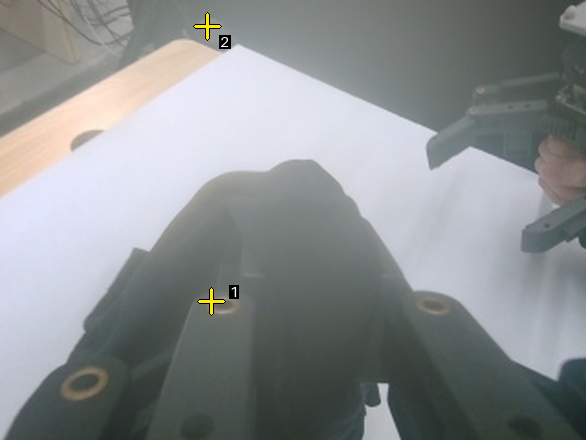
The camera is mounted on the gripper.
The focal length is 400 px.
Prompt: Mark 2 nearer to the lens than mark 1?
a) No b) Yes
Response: a

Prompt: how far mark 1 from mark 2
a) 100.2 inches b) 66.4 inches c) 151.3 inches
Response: b

